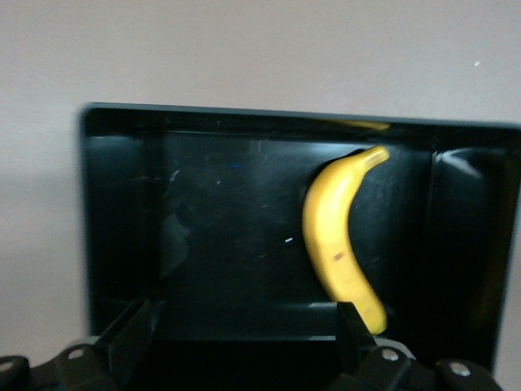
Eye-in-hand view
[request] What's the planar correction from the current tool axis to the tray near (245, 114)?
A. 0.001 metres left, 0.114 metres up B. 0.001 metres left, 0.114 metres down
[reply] A. 0.001 metres left, 0.114 metres up
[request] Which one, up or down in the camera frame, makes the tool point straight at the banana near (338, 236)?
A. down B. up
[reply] B. up
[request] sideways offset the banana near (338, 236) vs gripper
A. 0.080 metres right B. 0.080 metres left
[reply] A. 0.080 metres right
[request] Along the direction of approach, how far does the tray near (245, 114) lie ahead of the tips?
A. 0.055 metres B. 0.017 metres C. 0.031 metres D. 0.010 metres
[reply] A. 0.055 metres
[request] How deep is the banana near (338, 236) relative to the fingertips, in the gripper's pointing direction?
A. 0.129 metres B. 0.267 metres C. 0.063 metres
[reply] A. 0.129 metres
